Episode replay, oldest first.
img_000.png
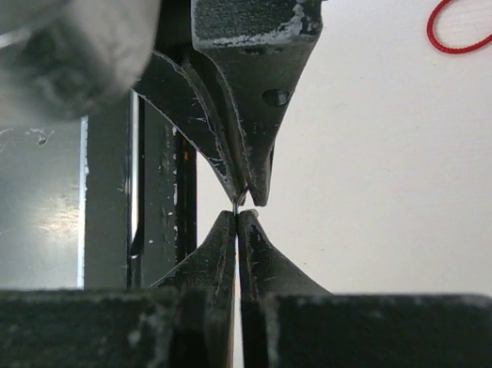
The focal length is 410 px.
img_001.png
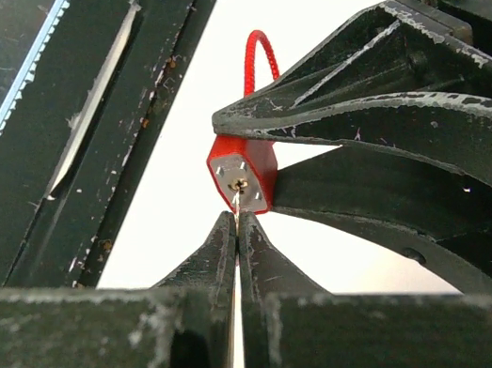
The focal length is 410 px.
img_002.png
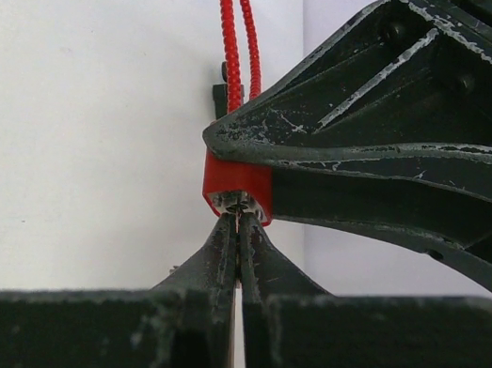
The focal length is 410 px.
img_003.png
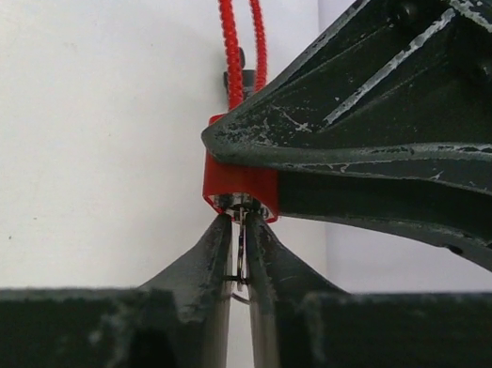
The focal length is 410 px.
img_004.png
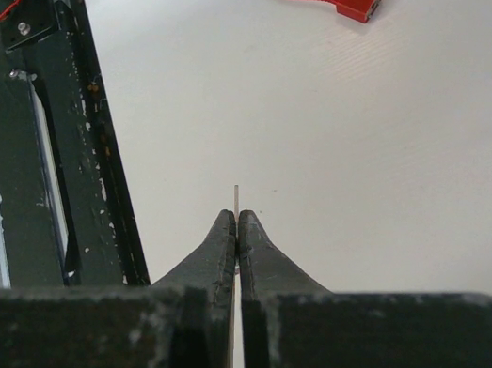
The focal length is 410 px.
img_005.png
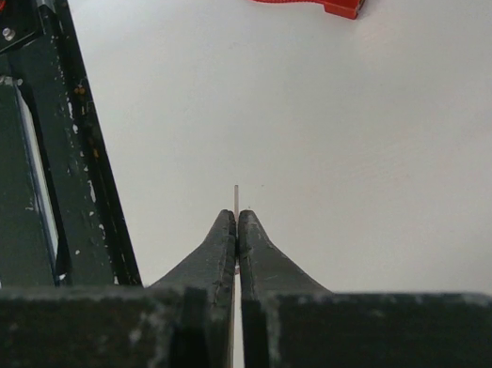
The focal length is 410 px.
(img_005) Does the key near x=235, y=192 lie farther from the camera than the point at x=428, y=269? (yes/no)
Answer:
Yes
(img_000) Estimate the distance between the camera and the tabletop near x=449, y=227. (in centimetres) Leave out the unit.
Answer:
37.5
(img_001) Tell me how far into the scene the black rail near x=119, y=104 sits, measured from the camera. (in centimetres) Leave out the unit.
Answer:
42.9
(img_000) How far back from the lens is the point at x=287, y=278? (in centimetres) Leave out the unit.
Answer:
8.6
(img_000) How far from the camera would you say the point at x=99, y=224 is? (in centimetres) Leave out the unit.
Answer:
47.4
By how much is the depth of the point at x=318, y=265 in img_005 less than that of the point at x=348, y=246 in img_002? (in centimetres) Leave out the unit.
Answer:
42.6
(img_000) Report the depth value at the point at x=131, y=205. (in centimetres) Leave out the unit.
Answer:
46.5
